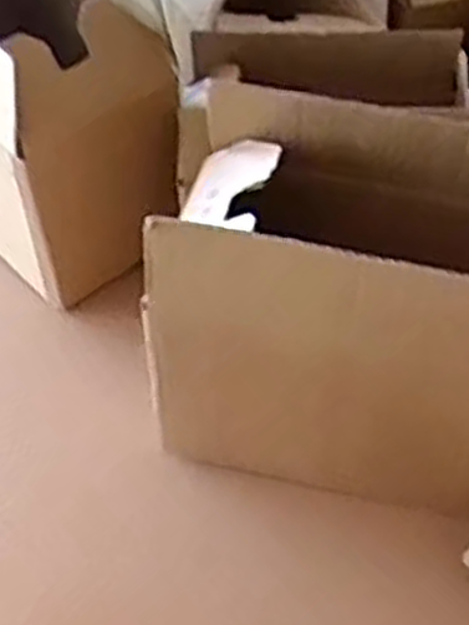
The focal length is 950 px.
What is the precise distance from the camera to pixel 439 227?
0.612 metres

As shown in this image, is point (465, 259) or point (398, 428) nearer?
point (398, 428)

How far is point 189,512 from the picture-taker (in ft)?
2.140

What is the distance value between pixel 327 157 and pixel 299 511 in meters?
0.234

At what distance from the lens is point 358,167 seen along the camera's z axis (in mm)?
581

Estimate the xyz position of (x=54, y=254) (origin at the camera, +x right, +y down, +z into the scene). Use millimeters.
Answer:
(-129, -41, 695)

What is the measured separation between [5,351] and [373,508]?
293 millimetres

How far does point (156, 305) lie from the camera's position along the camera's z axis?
52.8 cm

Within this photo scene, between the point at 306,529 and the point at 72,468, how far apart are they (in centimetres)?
16.9

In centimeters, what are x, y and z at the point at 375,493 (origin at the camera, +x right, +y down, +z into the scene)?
(9.2, 11.9, 61.6)

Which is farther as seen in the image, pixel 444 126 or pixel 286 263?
pixel 444 126

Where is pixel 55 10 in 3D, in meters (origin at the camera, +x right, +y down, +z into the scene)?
(-0.143, -0.241, 0.788)

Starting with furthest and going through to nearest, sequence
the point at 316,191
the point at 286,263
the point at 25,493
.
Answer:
the point at 25,493 → the point at 316,191 → the point at 286,263

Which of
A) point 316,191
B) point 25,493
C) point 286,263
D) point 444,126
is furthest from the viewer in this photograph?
point 25,493

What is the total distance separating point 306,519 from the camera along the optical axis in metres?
0.634

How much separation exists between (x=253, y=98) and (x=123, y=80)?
128mm

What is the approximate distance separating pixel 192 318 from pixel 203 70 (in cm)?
21.7

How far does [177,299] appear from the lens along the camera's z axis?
520 millimetres

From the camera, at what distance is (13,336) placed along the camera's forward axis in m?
0.717

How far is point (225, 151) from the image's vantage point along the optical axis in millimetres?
592

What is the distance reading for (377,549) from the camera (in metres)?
0.617

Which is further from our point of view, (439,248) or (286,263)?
(439,248)

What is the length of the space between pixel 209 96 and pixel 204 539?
0.294 m
